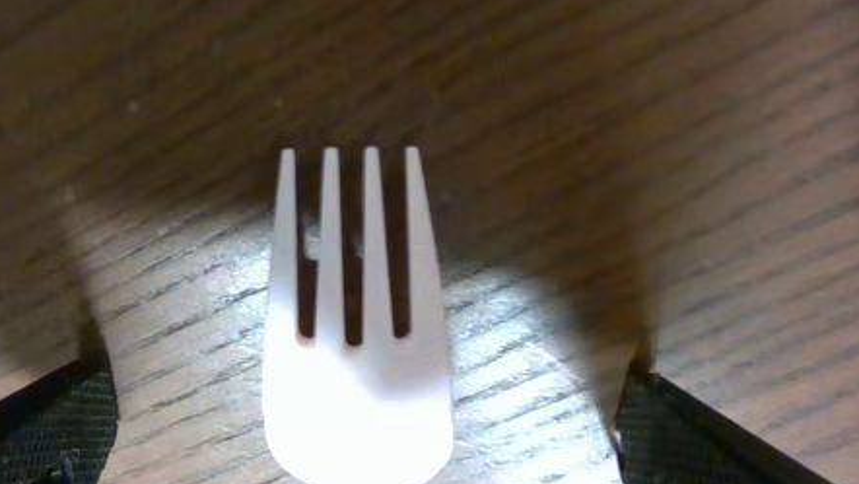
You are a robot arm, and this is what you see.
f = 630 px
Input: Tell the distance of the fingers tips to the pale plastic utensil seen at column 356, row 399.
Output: 1 cm
